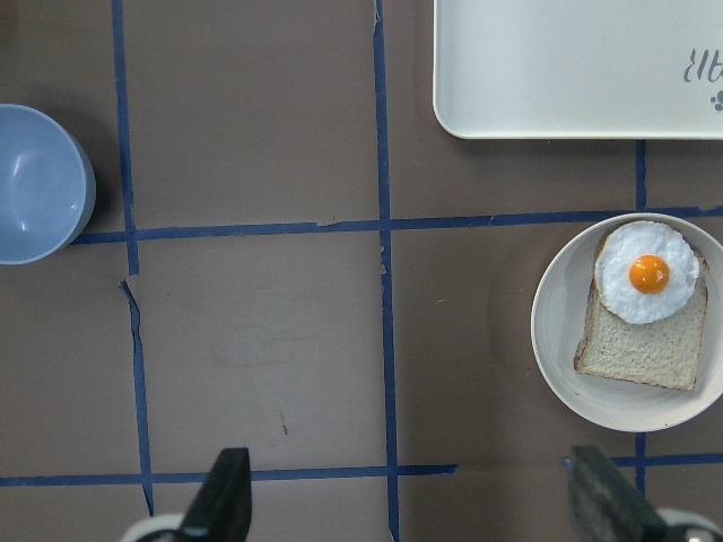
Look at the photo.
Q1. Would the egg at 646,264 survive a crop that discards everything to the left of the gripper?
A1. yes

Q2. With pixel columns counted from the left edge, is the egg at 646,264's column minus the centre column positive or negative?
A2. positive

